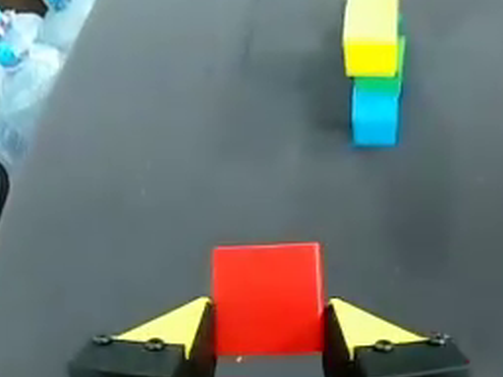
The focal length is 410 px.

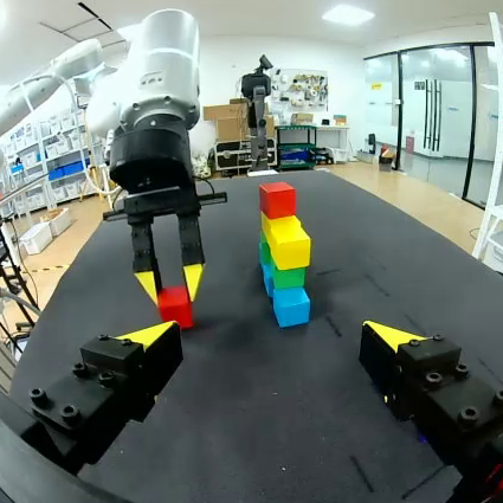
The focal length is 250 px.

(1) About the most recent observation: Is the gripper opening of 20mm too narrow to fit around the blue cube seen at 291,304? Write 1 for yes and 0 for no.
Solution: 1
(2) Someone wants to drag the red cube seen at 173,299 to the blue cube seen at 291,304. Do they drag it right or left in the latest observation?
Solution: right
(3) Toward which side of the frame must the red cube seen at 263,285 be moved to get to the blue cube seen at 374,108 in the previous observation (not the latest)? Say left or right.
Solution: right
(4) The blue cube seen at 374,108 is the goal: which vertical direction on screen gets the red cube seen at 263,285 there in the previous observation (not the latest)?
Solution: up
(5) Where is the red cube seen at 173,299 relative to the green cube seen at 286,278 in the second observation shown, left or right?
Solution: left
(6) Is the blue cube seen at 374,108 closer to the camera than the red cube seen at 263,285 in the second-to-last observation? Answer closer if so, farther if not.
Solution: farther
